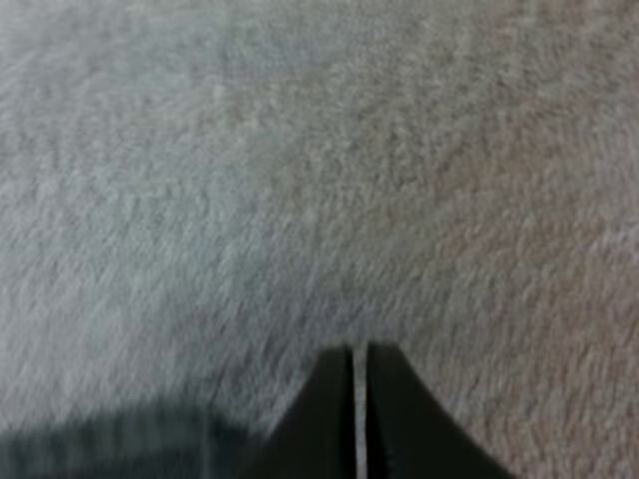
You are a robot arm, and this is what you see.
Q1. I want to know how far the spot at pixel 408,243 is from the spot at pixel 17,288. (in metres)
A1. I'd say 0.12 metres.

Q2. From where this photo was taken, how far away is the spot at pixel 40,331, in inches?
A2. The spot at pixel 40,331 sits about 7 inches away.

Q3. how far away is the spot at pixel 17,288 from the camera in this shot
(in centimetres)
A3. Roughly 19 centimetres from the viewpoint.

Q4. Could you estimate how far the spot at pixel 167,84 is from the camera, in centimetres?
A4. I'd estimate 19 centimetres.

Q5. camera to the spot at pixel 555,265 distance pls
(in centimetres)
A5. Estimated at 15 centimetres.

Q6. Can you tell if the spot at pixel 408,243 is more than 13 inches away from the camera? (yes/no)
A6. no

